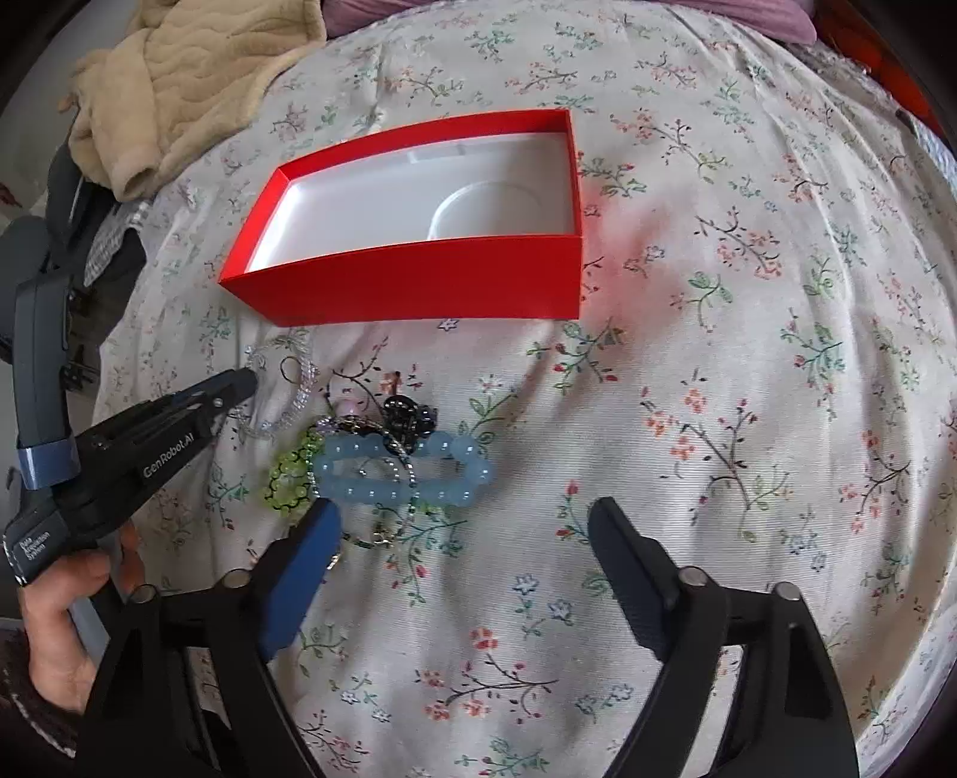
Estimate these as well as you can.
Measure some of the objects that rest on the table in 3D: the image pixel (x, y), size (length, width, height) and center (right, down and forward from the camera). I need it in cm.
- red box: [472, 216]; [18.3, 10.3, 5.4]; [-4.3, -9.0, 17.3] cm

